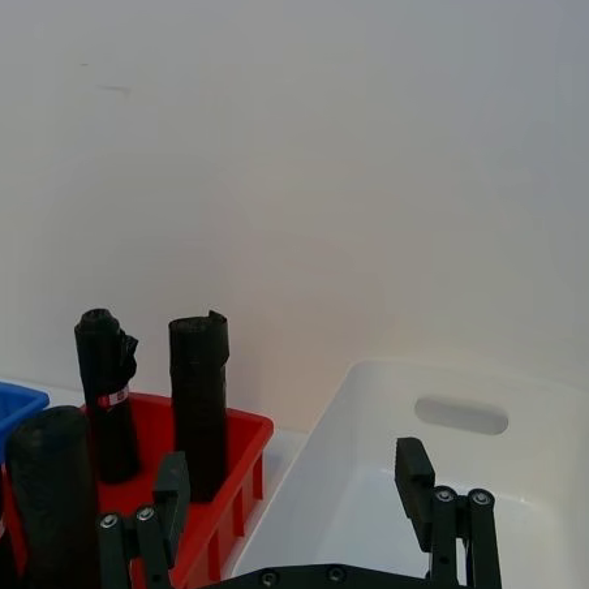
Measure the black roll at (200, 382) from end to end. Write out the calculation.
True span ≈ 16.2 cm
Edges: (198, 317), (205, 501)
Span in pixels = √((205 - 198)² + (501 - 317)²) = 184 px
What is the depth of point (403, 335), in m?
0.489
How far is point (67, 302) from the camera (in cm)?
60.4
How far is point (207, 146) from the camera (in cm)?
49.2
